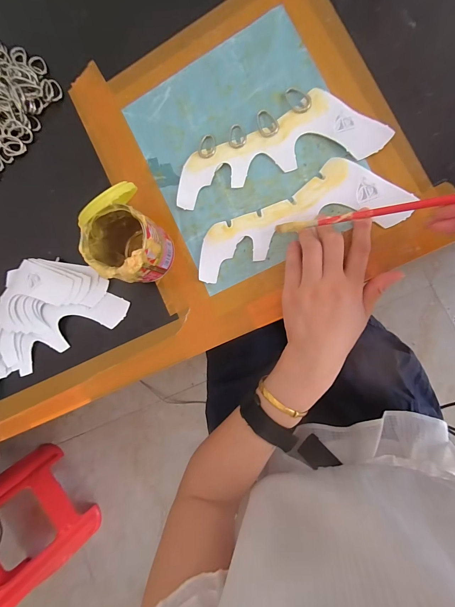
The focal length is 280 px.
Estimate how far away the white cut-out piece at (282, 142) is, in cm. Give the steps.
Opposite edges: (177, 192), (393, 129)
Real size ≈ 23.8 cm
Size in pixels = √((393 − 177)² + (192 − 129)²) = 225 px
Depth = focal length × real size ÷ size in pixels = 280 × 23.8 ÷ 225 = 29.6 cm
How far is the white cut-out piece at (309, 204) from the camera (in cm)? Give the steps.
Opposite edges: (198, 279), (407, 191)
Real size ≈ 23.5 cm
Size in pixels = √((407 − 198)² + (279 − 191)²) = 227 px
Depth = focal length × real size ÷ size in pixels = 280 × 23.5 ÷ 227 = 29.0 cm
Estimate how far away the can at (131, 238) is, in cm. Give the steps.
Opposite edges: (98, 195), (154, 282)
Real size ≈ 10.5 cm
Size in pixels = √((154 − 98)² + (282 − 195)²) = 103 px
Depth = focal length × real size ÷ size in pixels = 280 × 10.5 ÷ 103 = 28.5 cm
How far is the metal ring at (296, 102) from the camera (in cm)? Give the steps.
Opposite edges: (286, 100), (311, 100)
Real size ≈ 2.7 cm
Size in pixels = 311 − 286 = 25 px
Depth = focal length × real size ÷ size in pixels = 280 × 2.7 ÷ 25 = 30.2 cm
